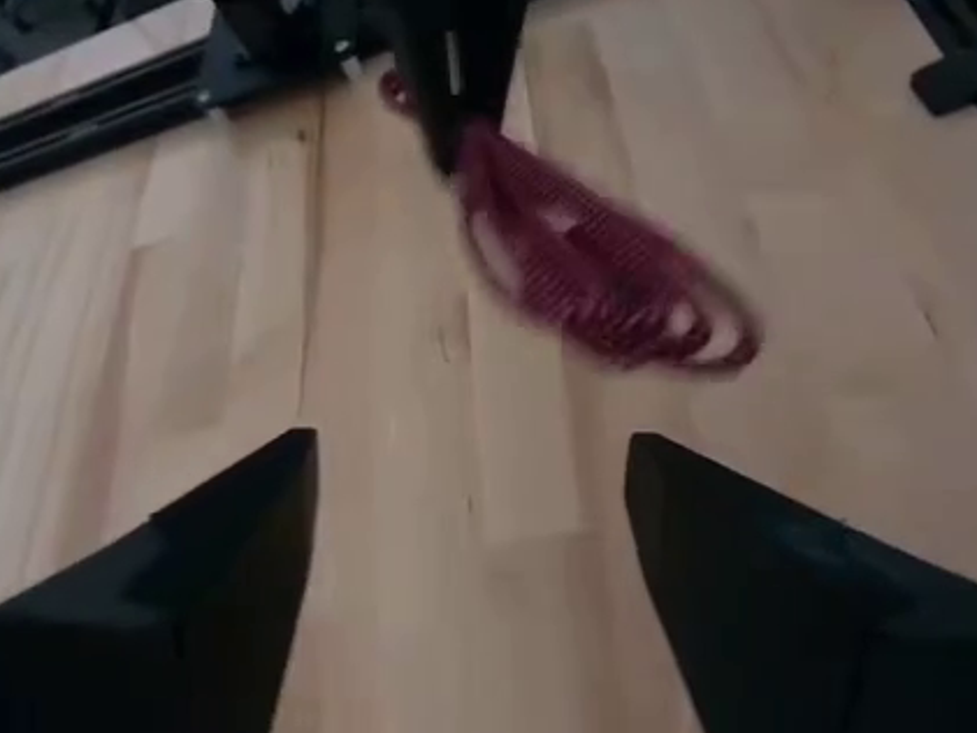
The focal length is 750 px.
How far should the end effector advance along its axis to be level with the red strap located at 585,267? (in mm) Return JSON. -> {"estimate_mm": 45}
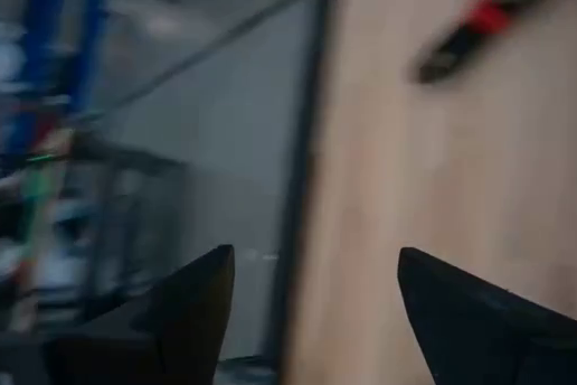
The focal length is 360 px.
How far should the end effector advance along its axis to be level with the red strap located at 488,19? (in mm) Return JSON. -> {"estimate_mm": 206}
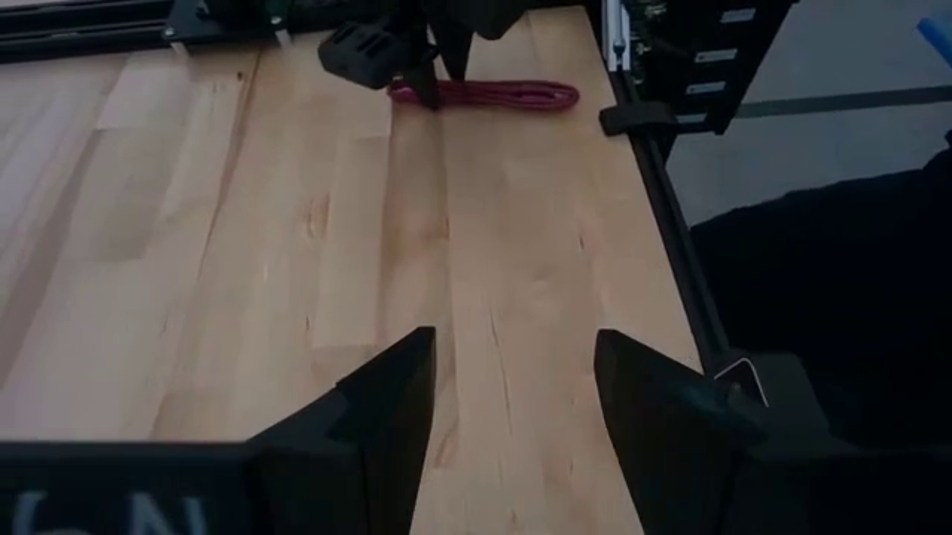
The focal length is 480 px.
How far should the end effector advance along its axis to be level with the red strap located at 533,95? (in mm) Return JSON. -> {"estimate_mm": 350}
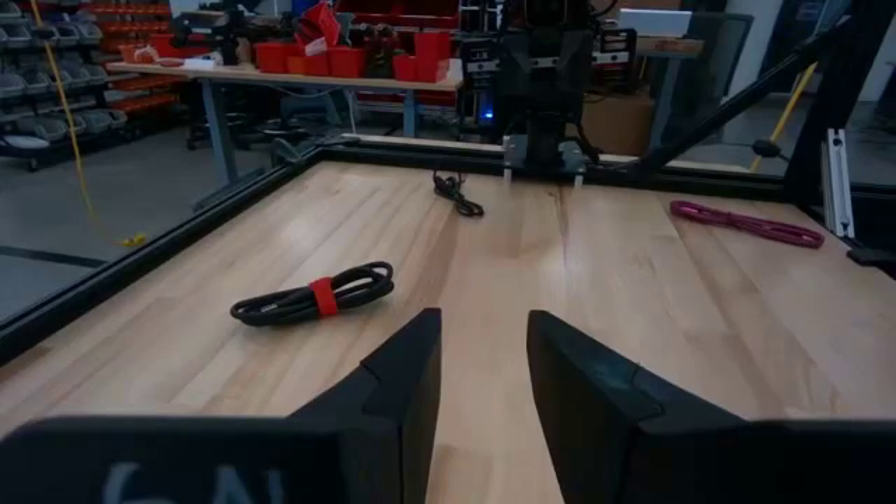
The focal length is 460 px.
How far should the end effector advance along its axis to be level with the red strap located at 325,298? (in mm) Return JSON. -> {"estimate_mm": 231}
